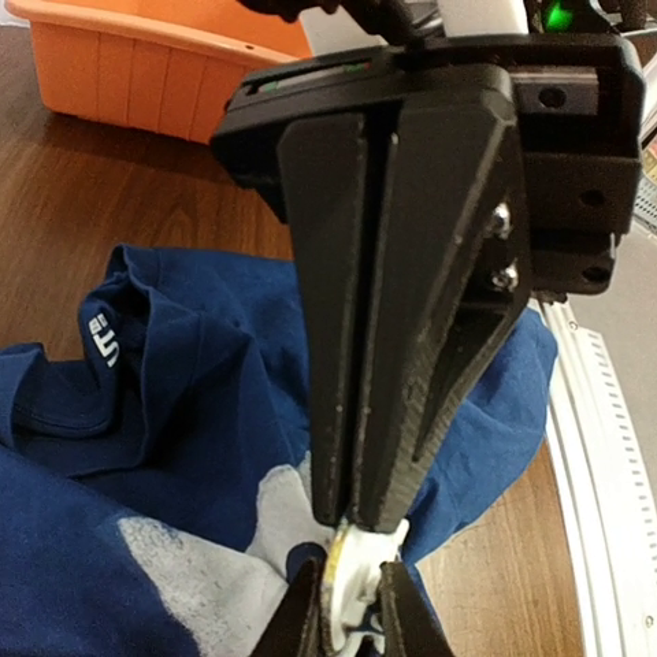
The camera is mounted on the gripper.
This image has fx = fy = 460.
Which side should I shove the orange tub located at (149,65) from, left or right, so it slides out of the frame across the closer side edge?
Right
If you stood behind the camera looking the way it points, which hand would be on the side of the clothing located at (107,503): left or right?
Left
